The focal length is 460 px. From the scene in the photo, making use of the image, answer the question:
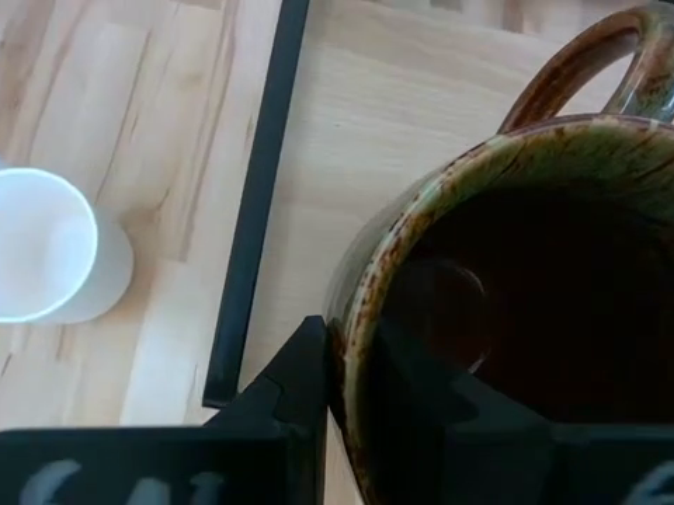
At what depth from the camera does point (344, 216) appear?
207 millimetres

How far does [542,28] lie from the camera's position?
1.408ft

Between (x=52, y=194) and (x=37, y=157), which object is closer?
(x=52, y=194)

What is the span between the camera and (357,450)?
8.1 cm

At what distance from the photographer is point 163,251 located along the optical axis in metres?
0.336

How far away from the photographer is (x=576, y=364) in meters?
0.152

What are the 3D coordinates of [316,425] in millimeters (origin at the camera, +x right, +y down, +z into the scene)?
(-3, 24, 64)

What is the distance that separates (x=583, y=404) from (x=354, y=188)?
0.399 ft

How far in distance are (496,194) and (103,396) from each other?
30.1cm

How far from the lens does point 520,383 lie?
0.530 ft

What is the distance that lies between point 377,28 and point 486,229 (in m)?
0.130

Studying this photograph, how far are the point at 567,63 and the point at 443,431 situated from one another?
98 millimetres

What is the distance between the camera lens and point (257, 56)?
14.94 inches

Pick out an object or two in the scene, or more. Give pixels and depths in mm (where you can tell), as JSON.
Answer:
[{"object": "handle", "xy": [636, 56]}, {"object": "black frame bar", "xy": [257, 211]}, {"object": "white mug", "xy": [17, 246], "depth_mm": 277}]

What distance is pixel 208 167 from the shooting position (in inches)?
13.95

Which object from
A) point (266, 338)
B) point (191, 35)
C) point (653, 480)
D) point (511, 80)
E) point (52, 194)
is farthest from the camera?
point (191, 35)

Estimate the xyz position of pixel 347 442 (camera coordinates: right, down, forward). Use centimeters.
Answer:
(0.2, 3.5, 8.2)
